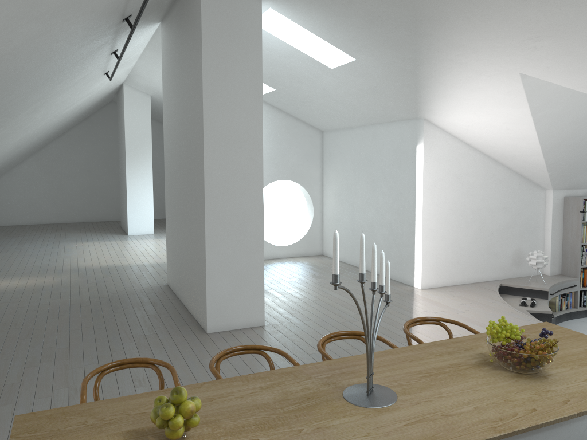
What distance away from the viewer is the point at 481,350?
3.08 m

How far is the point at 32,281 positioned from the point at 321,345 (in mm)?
6783

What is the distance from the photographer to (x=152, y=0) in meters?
5.90

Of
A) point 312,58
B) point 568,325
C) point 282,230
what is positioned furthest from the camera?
point 282,230

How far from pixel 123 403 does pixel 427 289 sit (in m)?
6.13

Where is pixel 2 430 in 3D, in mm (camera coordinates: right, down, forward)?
(-2120, 1646, 3703)

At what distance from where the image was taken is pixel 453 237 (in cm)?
801

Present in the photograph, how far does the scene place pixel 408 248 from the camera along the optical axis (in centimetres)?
809

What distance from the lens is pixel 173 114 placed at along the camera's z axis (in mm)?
7205

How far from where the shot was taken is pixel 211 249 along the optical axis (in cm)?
577

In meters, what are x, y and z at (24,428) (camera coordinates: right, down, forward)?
(-1.15, 0.96, 2.18)

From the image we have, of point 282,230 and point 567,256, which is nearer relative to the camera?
point 567,256

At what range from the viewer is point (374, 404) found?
237cm

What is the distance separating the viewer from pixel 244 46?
5.76 m

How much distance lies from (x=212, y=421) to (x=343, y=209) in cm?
792

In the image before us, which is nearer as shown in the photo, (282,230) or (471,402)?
(471,402)

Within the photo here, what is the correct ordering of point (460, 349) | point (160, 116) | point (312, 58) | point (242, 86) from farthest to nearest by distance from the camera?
1. point (160, 116)
2. point (312, 58)
3. point (242, 86)
4. point (460, 349)

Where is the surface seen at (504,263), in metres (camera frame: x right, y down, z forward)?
(3.52, 0.98, 8.48)

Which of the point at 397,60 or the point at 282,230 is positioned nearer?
the point at 397,60

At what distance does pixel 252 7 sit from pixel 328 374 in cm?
442

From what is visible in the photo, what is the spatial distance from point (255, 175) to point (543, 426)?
13.8ft

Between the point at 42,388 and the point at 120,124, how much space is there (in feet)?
37.8

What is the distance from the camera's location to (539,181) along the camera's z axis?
8448mm
